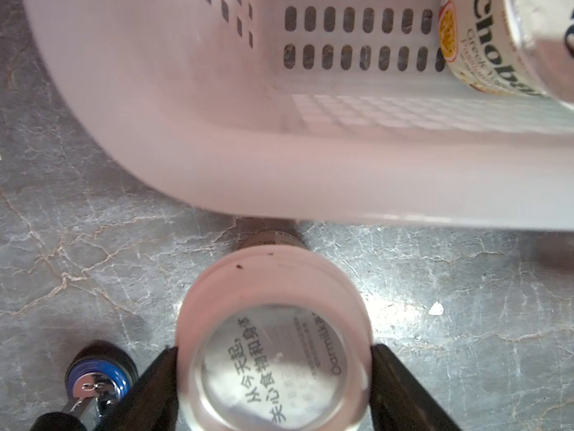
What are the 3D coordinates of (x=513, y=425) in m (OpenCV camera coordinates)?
(0.151, 0.132, 0.201)

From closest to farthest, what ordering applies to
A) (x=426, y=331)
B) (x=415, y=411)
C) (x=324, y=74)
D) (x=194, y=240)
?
(x=415, y=411)
(x=324, y=74)
(x=194, y=240)
(x=426, y=331)

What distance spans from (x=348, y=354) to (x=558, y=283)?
171 mm

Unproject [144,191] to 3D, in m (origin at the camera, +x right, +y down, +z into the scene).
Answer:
(-0.080, -0.013, 0.153)

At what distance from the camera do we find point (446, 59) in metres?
0.14

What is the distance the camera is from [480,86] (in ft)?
0.43

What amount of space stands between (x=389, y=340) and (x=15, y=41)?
261 millimetres

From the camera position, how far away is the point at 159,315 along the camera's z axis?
0.17 m

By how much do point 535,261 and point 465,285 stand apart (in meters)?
0.04

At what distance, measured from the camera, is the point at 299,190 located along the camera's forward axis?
0.05 m

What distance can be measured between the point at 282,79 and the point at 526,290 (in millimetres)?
188

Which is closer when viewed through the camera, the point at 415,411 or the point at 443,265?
the point at 415,411

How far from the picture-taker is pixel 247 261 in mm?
92

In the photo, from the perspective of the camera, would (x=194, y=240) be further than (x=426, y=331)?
No

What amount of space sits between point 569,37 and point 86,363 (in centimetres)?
26.0

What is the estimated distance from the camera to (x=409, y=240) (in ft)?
0.55

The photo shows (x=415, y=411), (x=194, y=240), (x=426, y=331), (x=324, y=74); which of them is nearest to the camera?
(x=415, y=411)

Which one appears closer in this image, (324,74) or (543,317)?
(324,74)

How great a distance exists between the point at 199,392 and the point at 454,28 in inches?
6.47

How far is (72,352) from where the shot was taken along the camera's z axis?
6.74 inches

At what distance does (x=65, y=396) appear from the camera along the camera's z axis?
17.7 centimetres

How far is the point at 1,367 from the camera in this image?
17.0 centimetres

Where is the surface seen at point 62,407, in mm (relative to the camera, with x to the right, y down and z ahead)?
(-145, 116, 179)
